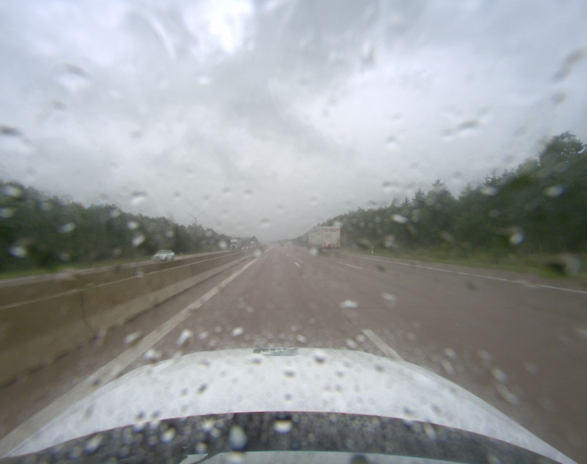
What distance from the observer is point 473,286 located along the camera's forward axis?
961 cm

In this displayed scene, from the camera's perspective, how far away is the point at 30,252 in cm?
4155

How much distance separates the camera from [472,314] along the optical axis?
19.5ft

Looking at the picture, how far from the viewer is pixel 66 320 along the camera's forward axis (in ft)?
12.8

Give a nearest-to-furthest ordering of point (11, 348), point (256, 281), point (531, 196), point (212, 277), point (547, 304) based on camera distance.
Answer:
point (11, 348) → point (547, 304) → point (256, 281) → point (212, 277) → point (531, 196)

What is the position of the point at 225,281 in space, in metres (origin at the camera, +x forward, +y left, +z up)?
(11.24, 2.83, -2.01)

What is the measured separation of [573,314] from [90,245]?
57.6 meters

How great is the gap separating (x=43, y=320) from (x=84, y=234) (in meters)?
54.9

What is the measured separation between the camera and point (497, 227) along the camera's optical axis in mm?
39760

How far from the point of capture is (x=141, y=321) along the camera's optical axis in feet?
17.7

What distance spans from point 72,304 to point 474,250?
1382 inches

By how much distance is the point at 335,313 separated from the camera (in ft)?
19.5

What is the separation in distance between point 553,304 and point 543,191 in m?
27.2

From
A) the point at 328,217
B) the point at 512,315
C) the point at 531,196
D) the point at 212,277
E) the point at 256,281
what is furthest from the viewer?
the point at 328,217

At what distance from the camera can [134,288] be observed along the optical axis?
5.97 metres

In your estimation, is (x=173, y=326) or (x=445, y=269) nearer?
(x=173, y=326)

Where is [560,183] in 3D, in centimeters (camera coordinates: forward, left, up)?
(2496, -2175, 387)

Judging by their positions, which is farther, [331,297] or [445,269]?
[445,269]

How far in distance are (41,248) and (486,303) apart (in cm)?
6135

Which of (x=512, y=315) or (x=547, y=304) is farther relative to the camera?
(x=547, y=304)

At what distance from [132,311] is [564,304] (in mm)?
9764

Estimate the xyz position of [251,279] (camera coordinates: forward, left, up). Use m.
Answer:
(11.79, 1.84, -2.02)

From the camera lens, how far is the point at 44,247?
4513 cm
